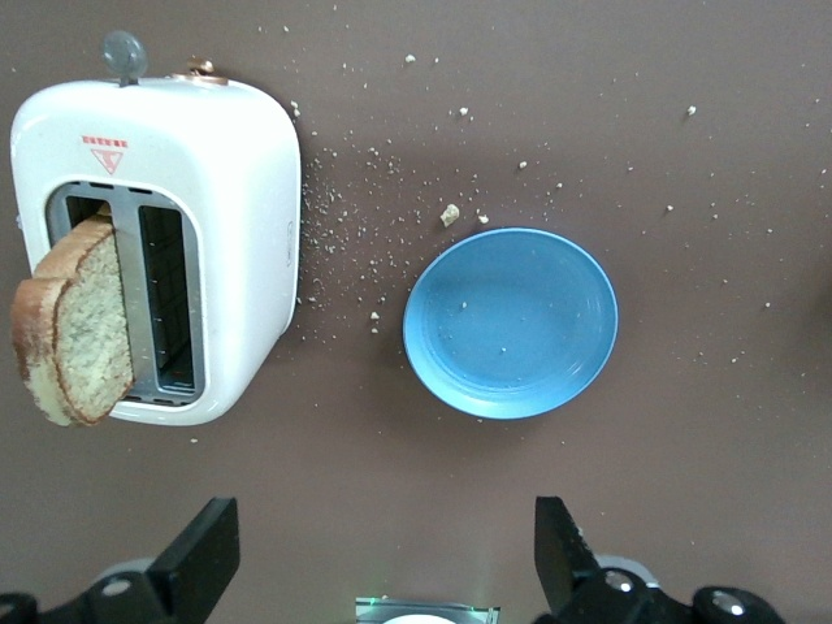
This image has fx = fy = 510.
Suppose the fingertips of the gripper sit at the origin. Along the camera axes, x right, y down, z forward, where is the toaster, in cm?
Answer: (-11.4, -15.1, 10.9)
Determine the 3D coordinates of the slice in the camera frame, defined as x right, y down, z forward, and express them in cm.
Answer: (-18.6, 1.3, 26.6)
